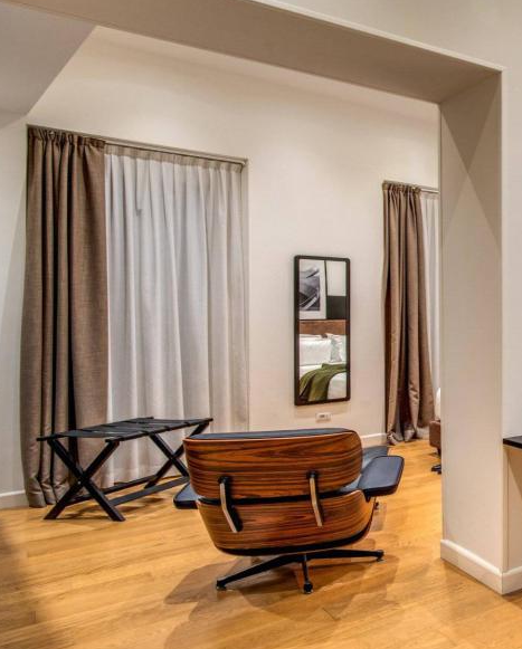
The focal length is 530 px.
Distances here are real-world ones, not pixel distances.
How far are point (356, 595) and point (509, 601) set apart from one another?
0.65 m

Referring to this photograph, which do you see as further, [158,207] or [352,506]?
[158,207]

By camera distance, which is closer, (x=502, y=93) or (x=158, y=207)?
(x=502, y=93)

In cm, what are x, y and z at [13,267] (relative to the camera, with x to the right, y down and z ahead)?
(-168, -39, 357)

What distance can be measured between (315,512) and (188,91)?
3.41 metres

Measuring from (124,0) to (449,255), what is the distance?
177 cm

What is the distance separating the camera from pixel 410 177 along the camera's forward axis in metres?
5.31

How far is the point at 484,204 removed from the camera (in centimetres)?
239

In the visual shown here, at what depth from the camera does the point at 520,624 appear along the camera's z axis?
2092mm

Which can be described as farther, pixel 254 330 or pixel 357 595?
pixel 254 330

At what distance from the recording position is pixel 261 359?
4.52 metres

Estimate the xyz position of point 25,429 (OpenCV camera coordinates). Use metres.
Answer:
(-1.60, 0.71, 3.55)

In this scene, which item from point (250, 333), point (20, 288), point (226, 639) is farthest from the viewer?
point (250, 333)

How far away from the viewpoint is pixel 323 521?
2.23 meters

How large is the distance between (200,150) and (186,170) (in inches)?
8.0

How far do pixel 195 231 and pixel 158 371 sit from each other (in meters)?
1.17

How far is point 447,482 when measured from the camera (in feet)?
8.57

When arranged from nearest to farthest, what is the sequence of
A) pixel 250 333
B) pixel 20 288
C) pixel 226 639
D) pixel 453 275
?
pixel 226 639 < pixel 453 275 < pixel 20 288 < pixel 250 333

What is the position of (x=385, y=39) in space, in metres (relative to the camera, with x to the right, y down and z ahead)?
(0.48, -1.10, 2.05)

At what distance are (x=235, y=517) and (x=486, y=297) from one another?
1464 millimetres

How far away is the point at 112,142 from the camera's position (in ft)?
12.9

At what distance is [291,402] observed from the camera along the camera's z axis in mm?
4680

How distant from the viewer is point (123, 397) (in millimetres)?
4057
